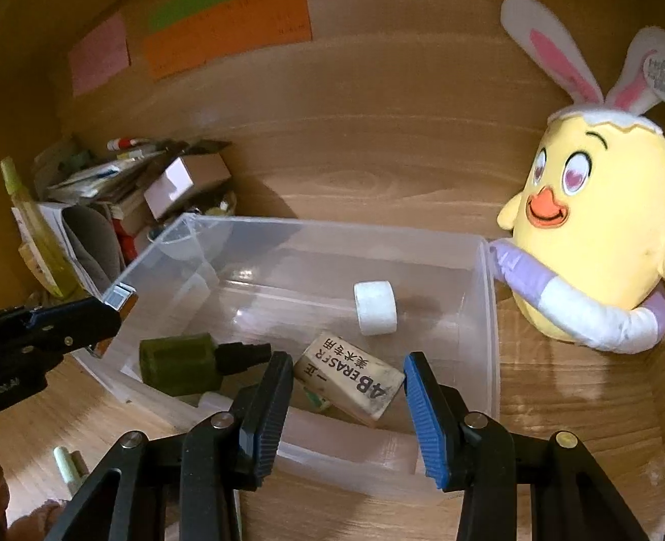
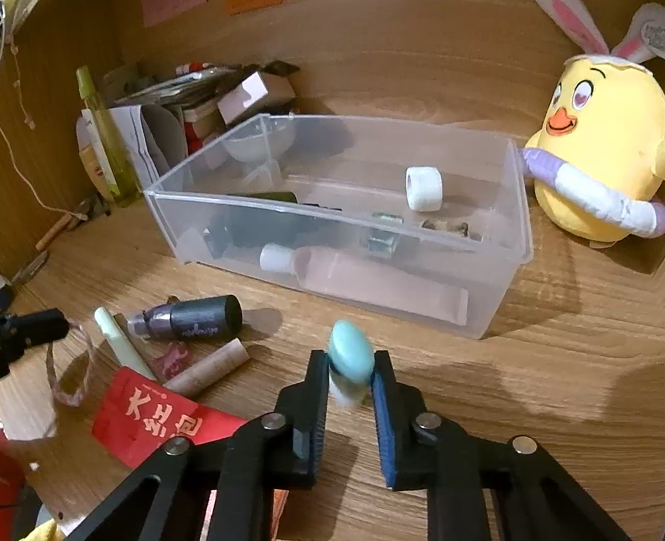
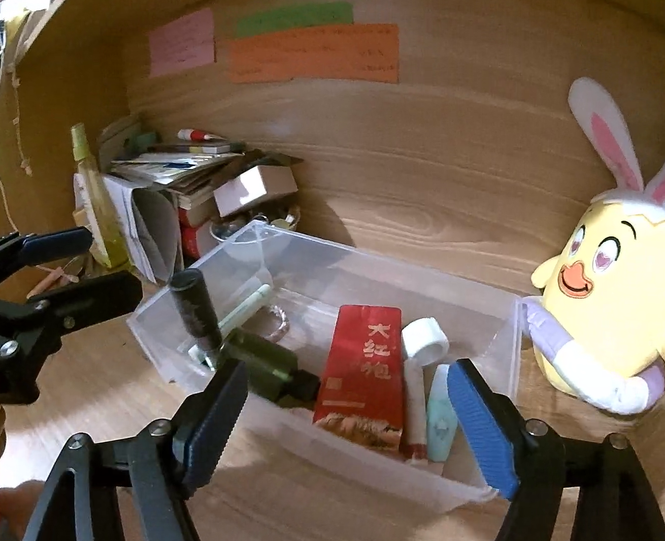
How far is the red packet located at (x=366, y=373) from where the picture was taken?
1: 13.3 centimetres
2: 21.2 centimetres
2: 21.2 centimetres
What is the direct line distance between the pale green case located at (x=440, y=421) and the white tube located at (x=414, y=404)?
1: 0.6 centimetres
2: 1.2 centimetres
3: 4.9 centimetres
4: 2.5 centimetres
4: 2.5 centimetres
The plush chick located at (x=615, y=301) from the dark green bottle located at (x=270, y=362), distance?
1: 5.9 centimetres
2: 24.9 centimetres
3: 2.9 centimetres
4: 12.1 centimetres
2: 24.9 centimetres
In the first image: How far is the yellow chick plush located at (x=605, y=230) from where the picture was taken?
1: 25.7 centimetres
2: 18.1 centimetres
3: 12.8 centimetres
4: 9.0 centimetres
3: 12.8 centimetres
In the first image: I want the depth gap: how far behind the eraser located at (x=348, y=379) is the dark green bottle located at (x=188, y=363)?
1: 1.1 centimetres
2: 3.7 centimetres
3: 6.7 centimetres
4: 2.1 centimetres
3: 6.7 centimetres
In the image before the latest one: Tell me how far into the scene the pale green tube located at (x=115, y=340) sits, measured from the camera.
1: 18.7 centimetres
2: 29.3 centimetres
1: 18.7 centimetres
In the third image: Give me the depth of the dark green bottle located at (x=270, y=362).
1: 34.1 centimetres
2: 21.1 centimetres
2: 21.1 centimetres
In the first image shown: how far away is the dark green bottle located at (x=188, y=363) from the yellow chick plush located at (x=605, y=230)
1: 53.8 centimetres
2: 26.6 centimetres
2: 26.6 centimetres
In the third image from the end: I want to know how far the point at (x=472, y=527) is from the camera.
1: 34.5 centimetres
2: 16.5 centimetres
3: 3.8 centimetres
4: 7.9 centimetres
3: 3.8 centimetres
